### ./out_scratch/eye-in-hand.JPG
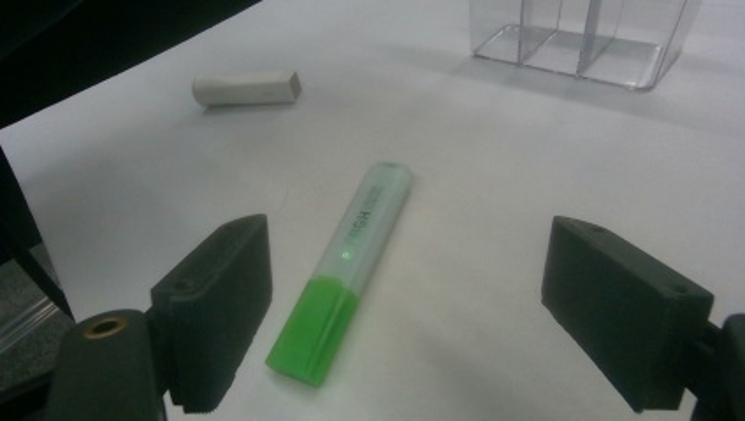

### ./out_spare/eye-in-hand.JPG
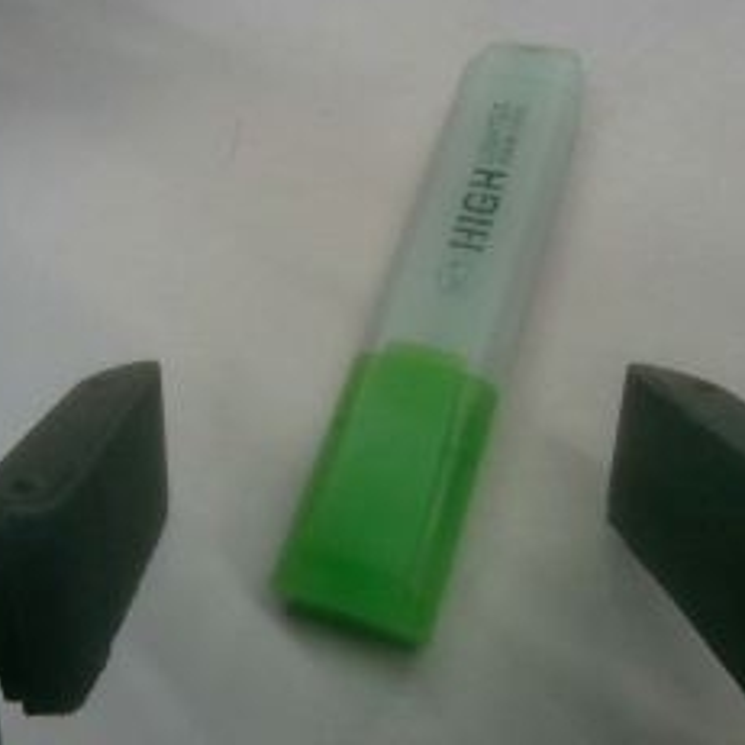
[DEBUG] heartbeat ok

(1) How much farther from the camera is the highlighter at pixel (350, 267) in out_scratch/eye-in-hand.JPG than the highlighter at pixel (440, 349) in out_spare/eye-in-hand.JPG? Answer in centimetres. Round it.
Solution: 6 cm
